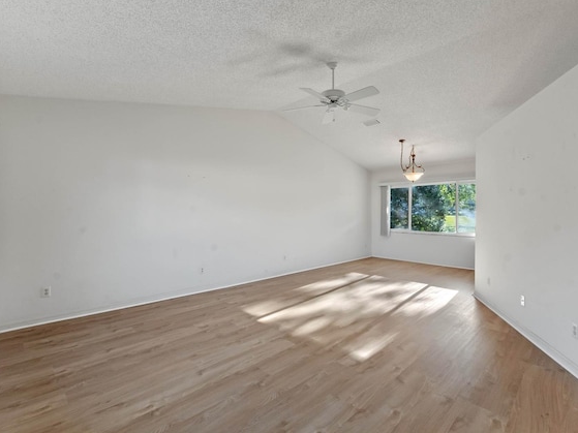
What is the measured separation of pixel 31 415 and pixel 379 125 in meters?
5.71

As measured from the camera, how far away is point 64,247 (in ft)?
12.2

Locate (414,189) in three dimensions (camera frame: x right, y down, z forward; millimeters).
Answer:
(3374, -726, 7969)

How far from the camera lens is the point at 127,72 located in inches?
124

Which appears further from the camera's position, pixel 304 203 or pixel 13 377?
pixel 304 203

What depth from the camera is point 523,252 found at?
10.6 feet

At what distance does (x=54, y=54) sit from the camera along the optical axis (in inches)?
102

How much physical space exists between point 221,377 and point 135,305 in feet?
7.97

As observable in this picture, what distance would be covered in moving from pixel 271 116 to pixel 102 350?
15.4 ft

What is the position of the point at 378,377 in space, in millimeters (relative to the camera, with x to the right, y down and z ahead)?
(732, 1309, 2414)

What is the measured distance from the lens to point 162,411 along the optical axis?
2046 millimetres

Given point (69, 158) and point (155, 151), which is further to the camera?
point (155, 151)

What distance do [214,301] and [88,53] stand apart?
10.9 feet

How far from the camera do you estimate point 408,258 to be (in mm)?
7900

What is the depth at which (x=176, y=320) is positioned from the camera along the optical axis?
3.70 metres

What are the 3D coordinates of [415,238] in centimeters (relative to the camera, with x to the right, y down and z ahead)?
(332, 57, 779)

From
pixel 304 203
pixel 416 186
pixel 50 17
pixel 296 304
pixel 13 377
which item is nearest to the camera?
pixel 50 17

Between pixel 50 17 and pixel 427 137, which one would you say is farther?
pixel 427 137

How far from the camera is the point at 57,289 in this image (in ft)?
12.1

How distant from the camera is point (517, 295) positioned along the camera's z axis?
3.39 metres

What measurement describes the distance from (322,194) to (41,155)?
5.12 m

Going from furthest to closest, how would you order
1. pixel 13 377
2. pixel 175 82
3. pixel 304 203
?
pixel 304 203
pixel 175 82
pixel 13 377

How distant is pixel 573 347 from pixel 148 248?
487 centimetres
